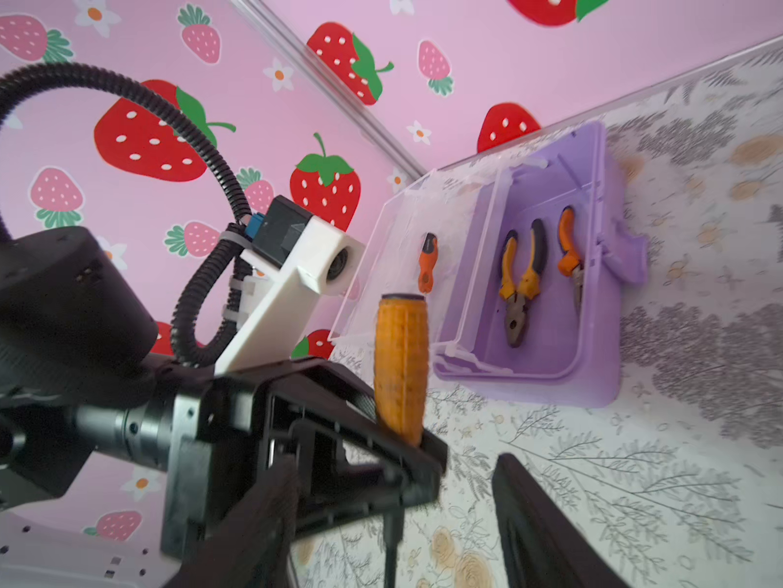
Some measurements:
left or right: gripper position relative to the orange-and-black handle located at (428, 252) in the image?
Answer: Left.
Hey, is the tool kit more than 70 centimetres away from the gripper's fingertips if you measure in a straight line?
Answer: No.
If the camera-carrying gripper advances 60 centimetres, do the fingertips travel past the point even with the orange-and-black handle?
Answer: Yes.
